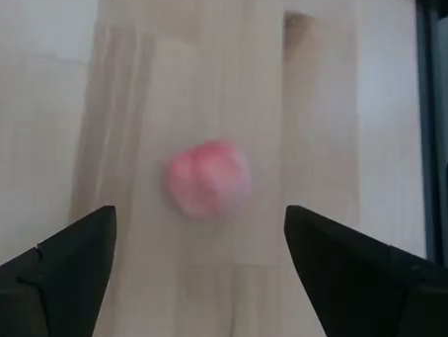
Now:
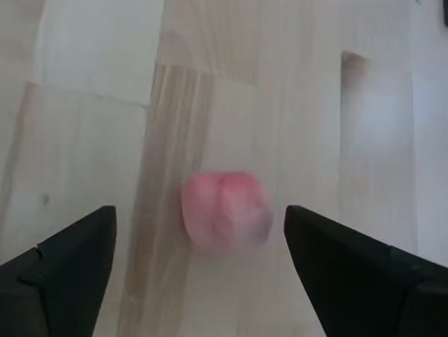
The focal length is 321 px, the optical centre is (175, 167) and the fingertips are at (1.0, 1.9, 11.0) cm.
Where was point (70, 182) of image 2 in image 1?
[13, 134]
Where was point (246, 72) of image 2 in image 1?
[186, 31]
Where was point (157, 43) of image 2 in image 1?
[97, 4]
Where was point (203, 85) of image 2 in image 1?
[144, 45]
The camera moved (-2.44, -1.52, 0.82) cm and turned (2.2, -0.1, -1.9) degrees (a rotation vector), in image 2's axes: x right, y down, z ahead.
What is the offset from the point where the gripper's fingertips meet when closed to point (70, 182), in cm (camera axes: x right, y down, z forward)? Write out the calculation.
Match in image 1: (13, 134)
Lens distortion: small
With the camera's turn undone = (13, 134) rotated by (-2.2, 0.1, 1.9) degrees = (15, 141)
Disparity in x = 15 - 70 = -55 px
Pixels from centre = 15 - 175 = -160 px
Depth = (focal length * move right - pixels from centre * move ahead) / disparity = (321 * (-2.44) - (-160) * 0.82) / (-55) = (-783.24 - (-131.2)) / (-55) = -652.04 / (-55) = 11.9 cm
Right of the camera = (x - centre x) * depth / focal length = (70 - 175) * 11.9 / 321 = -3.9 cm
Down from the camera = (y - centre y) * depth / focal length = (182 - 167) * 11.9 / 321 = 0.6 cm
Offset = (right, down, depth) - fingertips = (-3.9, 0.6, 11.9) - (1.0, 1.9, 11.0) = (-4.9, -1.3, 0.9) cm
Between the fingers? maybe
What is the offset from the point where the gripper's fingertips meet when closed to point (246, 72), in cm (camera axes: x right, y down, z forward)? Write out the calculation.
Match in image 1: (186, 31)
Lens distortion: small
With the camera's turn undone = (186, 31) rotated by (-2.2, 0.1, 1.9) degrees = (191, 46)
Disparity in x = 191 - 246 = -55 px
Pixels from centre = 191 - 175 = 16 px
Depth = (focal length * move right - pixels from centre * move ahead) / disparity = (321 * (-2.44) - 16 * 0.82) / (-55) = (-783.24 - 13.12) / (-55) = -796.36 / (-55) = 14.5 cm
Right of the camera = (x - centre x) * depth / focal length = (246 - 175) * 14.5 / 321 = 3.2 cm
Down from the camera = (y - centre y) * depth / focal length = (72 - 167) * 14.5 / 321 = -4.3 cm
Offset = (right, down, depth) - fingertips = (3.2, -4.3, 14.5) - (1.0, 1.9, 11.0) = (2.2, -6.2, 3.5) cm
Between the fingers? no
